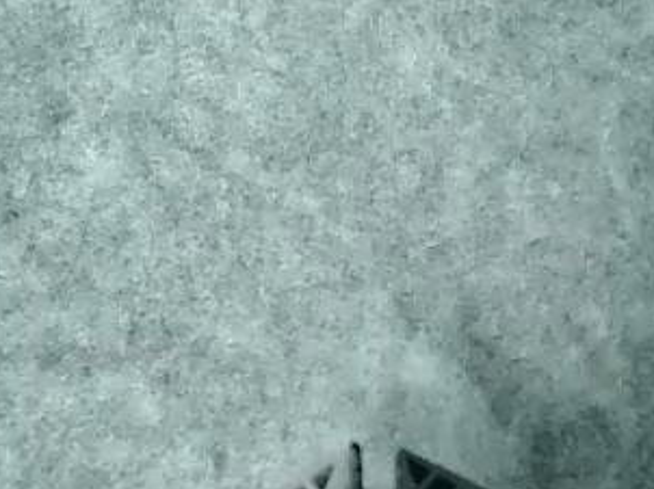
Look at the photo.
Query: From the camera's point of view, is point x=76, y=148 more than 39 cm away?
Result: no
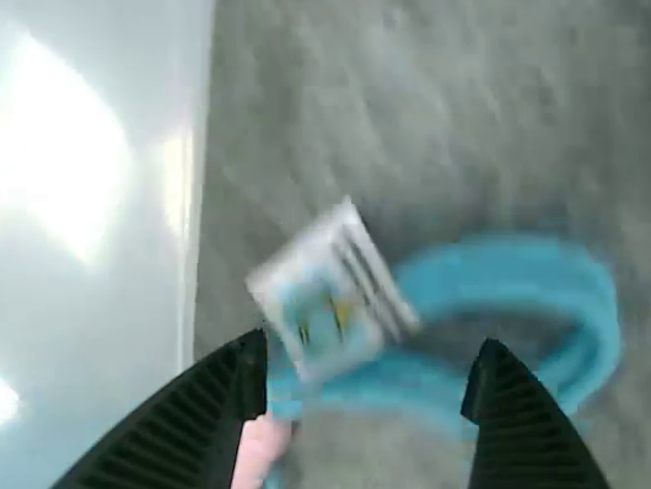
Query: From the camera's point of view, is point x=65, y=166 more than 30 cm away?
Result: no
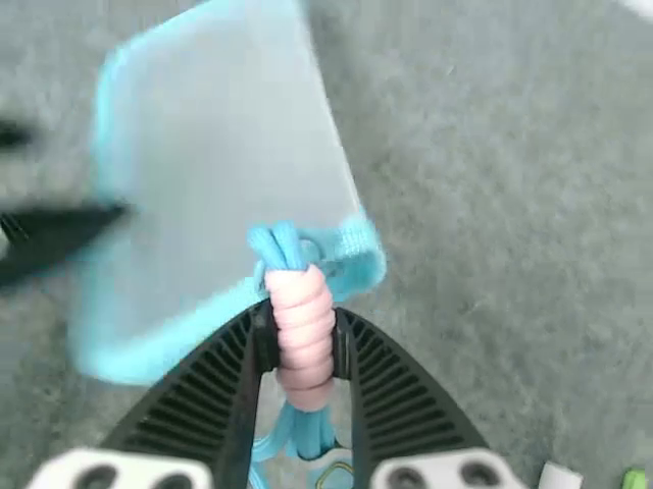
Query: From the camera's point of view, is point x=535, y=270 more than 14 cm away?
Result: yes
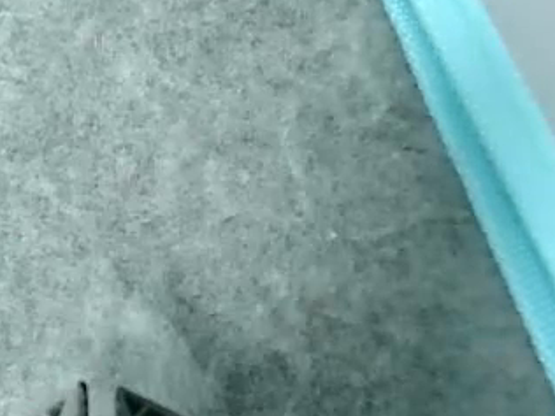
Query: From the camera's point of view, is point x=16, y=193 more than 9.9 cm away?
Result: yes
